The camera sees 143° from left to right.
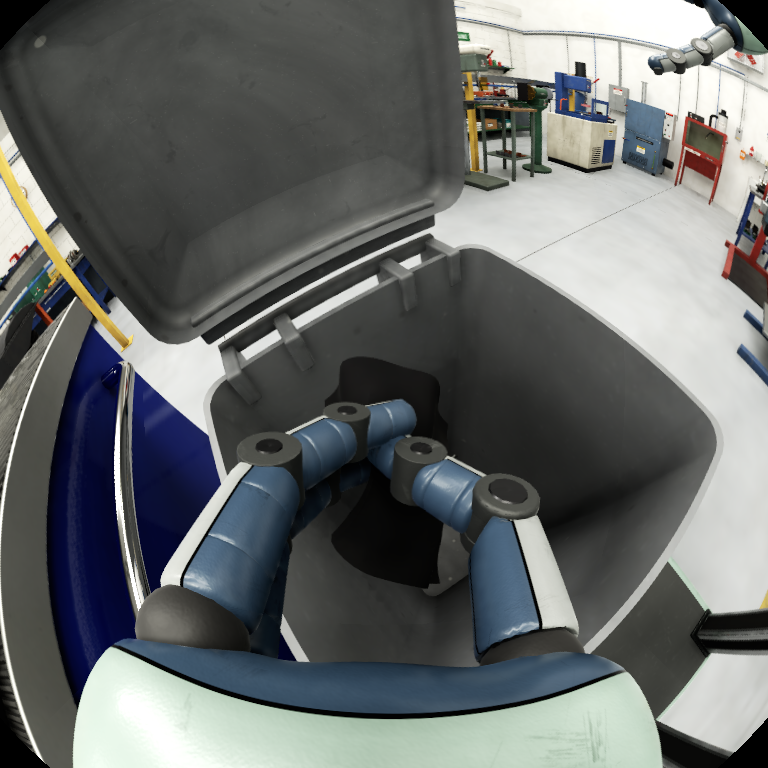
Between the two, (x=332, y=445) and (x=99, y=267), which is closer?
(x=332, y=445)

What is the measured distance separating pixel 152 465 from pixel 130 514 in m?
0.185

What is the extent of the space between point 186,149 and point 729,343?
2585mm

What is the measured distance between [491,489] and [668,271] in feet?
8.847

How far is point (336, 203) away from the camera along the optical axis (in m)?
0.376

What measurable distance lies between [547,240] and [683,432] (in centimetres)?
212.8

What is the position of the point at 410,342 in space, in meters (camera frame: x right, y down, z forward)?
(0.044, -0.070, 0.511)

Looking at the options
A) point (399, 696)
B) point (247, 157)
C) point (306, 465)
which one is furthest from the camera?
point (247, 157)

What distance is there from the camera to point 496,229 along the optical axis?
202.1cm

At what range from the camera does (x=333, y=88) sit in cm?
24.9

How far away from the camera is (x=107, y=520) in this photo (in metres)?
0.197

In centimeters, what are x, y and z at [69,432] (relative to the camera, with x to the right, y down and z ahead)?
(-33.2, 5.1, 19.8)

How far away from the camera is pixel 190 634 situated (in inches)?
0.99

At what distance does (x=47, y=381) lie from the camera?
181 mm

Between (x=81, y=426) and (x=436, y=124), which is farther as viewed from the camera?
(x=436, y=124)

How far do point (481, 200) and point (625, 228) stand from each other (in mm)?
1384

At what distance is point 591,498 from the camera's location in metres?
0.451

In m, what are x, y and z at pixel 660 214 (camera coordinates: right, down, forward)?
(3.082, -1.889, 2.038)

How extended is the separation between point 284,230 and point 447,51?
34.2 centimetres

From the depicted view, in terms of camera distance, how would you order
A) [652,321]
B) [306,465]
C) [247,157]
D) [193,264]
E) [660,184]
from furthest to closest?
[660,184] → [652,321] → [193,264] → [247,157] → [306,465]

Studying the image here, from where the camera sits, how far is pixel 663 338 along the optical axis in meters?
1.193

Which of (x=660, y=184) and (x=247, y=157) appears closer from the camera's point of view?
(x=247, y=157)

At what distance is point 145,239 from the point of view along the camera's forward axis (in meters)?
0.257
